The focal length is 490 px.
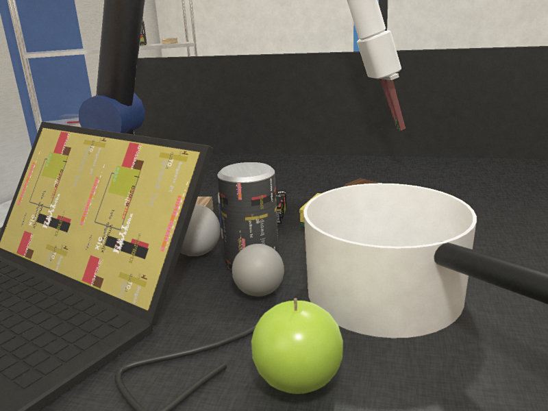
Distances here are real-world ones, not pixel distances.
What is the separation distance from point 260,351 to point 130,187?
26.0 centimetres

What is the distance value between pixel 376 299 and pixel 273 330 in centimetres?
11.8

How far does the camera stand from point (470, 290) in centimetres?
53.0

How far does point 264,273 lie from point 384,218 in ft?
0.572

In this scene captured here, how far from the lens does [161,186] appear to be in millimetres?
522

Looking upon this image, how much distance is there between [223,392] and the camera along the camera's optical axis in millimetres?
404

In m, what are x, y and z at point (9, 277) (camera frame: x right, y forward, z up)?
(-0.311, 0.580, -0.085)

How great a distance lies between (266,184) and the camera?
0.548 metres

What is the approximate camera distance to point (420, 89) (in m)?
0.978

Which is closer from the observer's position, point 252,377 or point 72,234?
point 252,377

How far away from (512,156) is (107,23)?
800 mm

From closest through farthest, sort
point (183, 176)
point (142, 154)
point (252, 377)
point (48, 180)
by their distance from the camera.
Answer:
point (252, 377) → point (183, 176) → point (142, 154) → point (48, 180)

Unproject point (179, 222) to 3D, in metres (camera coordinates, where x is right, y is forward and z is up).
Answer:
(-0.096, 0.497, -0.018)

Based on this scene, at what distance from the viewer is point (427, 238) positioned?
572 millimetres

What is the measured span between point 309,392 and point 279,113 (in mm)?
750

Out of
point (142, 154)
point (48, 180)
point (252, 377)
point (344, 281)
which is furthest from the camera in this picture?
point (48, 180)

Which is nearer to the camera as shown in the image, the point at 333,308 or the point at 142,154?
the point at 333,308

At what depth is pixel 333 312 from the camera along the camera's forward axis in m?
0.481

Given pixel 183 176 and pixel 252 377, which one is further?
pixel 183 176

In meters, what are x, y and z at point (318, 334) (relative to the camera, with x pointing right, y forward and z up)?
(0.034, 0.374, -0.098)

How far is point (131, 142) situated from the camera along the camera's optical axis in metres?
0.565

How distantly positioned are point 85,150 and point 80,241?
0.117m

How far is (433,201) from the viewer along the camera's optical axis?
552mm
